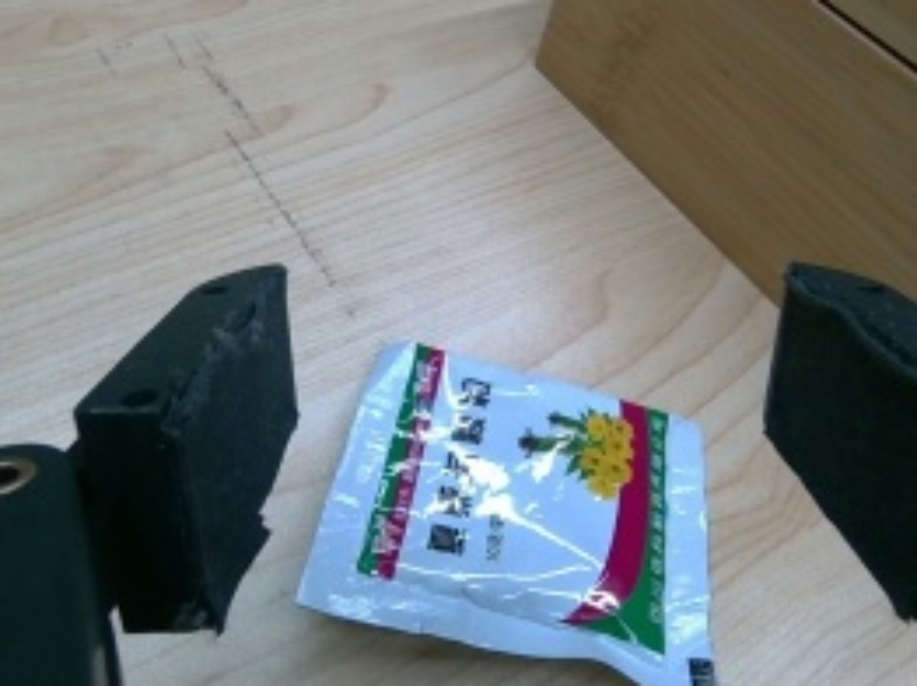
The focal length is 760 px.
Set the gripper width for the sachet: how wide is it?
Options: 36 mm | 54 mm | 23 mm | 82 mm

82 mm

